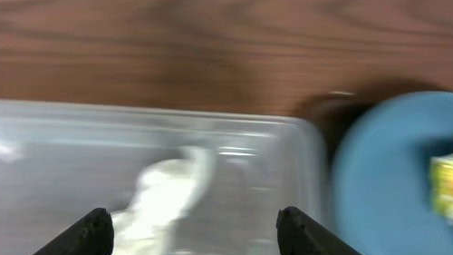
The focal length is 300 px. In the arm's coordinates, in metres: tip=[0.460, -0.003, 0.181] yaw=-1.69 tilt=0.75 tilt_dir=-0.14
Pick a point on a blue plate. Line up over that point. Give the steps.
Blue plate: at (422, 126)
Spot straight below the gripper: (187, 213)
Offset right in the picture ≈ 0.222 m
Offset up in the picture ≈ 0.080 m
Picture right, in the arm's axes = (cos(yaw), sin(yaw)) = (cos(-1.69), sin(-1.69)) = (-0.119, -0.993)
Picture up, in the arm's axes = (-sin(yaw), cos(yaw)) = (0.993, -0.119)
Move = offset right * picture right + offset up * picture up = 0.222 * (-0.119, -0.993) + 0.080 * (0.993, -0.119) = (0.053, -0.230) m
Target = tip + move = (0.460, -0.003) + (0.053, -0.230) = (0.513, -0.233) m
Distance to move = sqrt(0.053^2 + (-0.230)^2) = 0.236 m
Lined up already (within 0.02 m)? 0.236 >= 0.02, so no
